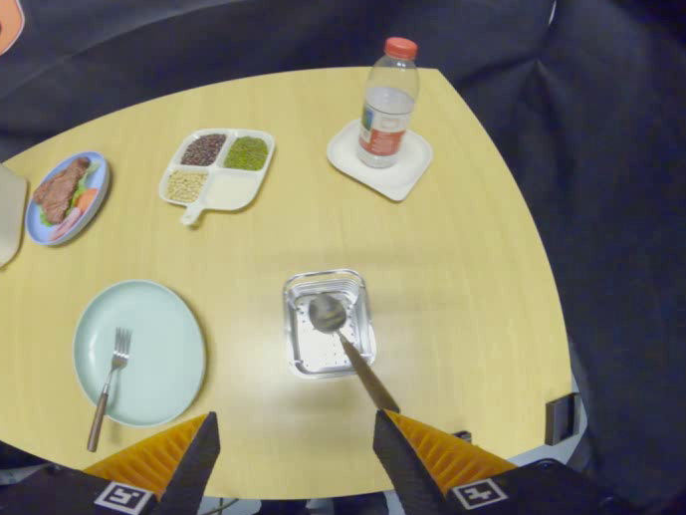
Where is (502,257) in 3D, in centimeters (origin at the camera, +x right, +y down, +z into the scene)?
(22.0, -0.3, 40.3)

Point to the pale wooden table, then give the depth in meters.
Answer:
(454, 311), 0.368 meters

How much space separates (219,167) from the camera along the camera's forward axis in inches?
16.94

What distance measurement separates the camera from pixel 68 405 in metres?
0.28

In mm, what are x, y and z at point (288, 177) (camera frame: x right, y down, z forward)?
(-76, -132, 445)

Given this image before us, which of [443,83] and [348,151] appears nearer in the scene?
[348,151]

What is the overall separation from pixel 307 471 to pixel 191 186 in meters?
0.46

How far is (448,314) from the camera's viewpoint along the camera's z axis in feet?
1.20

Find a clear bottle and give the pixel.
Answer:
(387, 105)

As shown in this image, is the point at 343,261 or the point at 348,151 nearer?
the point at 343,261

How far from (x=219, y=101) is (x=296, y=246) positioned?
0.41 meters

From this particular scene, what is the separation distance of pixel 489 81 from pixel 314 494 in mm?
1077

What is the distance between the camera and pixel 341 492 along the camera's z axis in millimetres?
272

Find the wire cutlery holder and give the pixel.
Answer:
(313, 354)

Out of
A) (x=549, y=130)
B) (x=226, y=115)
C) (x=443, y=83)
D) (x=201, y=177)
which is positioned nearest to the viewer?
(x=201, y=177)

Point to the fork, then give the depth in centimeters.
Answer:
[108, 388], 28.3 centimeters

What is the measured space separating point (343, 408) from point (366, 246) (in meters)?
0.22

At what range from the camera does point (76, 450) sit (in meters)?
0.25

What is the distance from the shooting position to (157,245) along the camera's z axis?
39.2cm

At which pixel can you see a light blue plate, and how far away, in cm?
(165, 381), 31.4 cm

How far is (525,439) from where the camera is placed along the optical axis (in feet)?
0.97

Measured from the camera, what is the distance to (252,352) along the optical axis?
34.1 centimetres

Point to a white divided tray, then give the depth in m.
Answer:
(217, 169), 0.429 m
